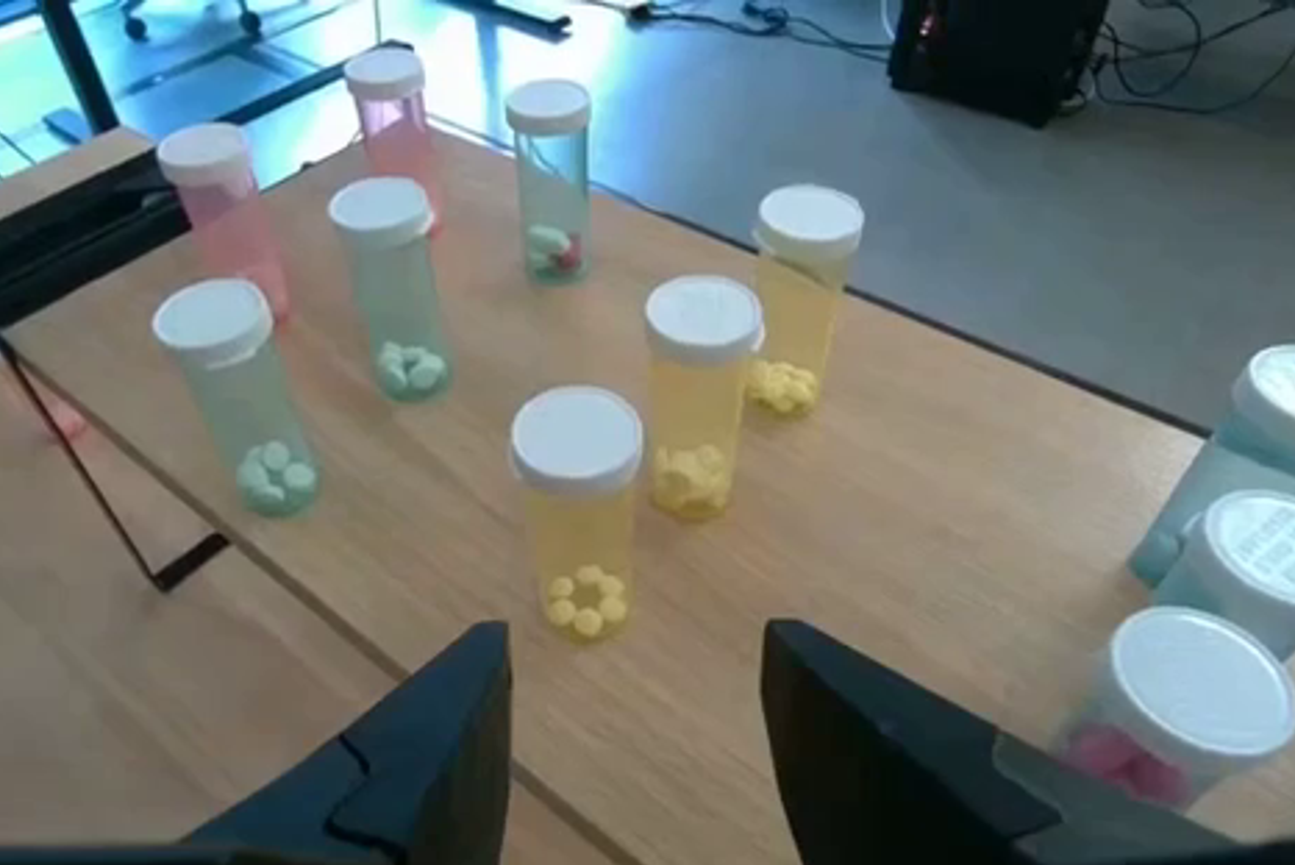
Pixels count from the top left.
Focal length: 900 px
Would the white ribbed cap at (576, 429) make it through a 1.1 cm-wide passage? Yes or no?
No.

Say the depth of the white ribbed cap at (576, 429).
18.1 cm.

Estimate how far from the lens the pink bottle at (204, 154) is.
26.5 cm, roughly.

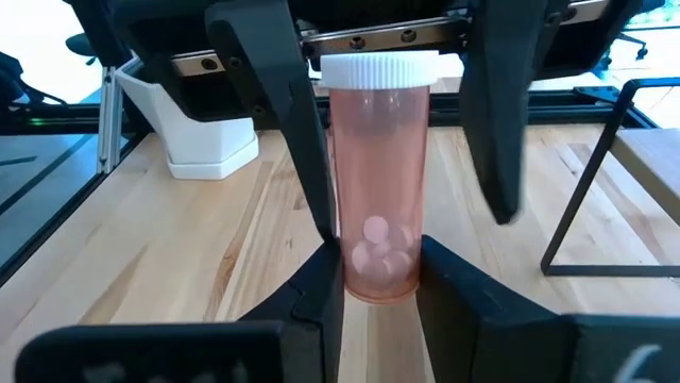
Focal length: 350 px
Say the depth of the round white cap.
7.3 cm.

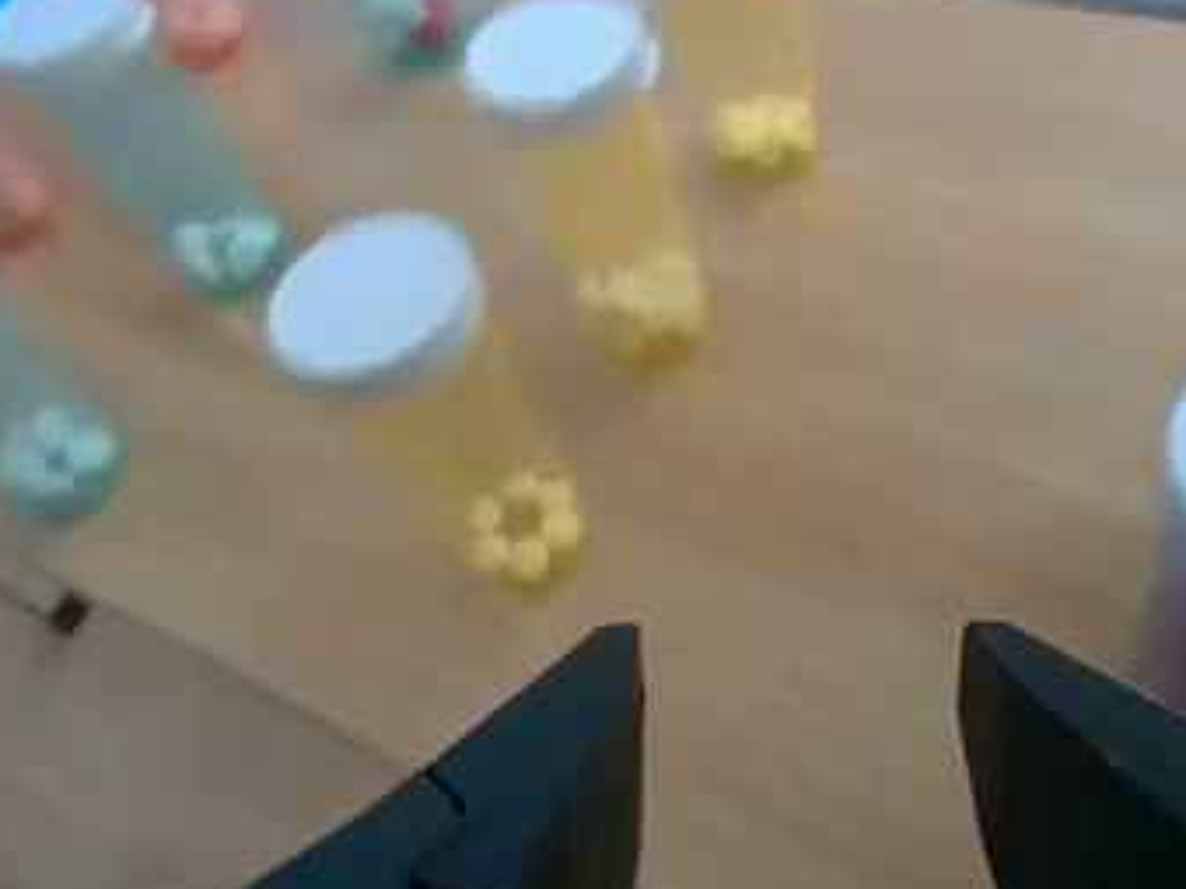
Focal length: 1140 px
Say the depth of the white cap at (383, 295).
13.9 cm.

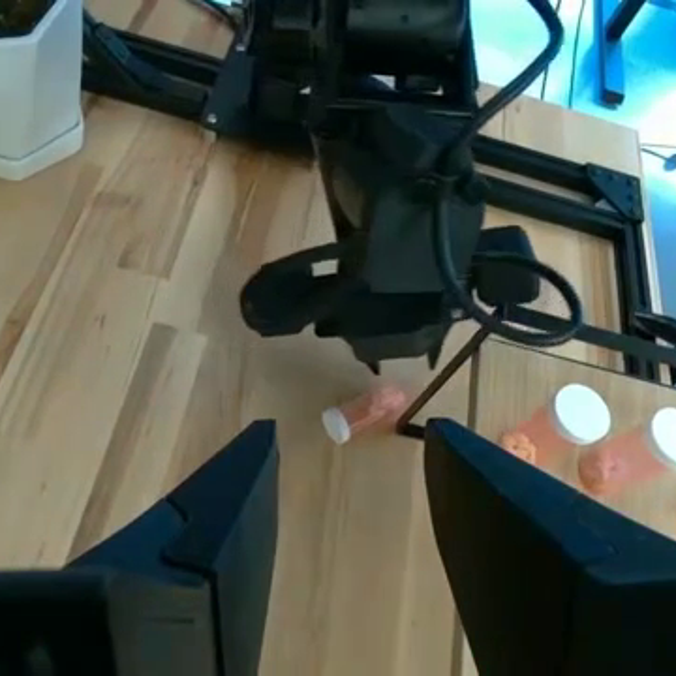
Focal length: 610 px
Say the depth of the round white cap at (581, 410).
26.7 cm.

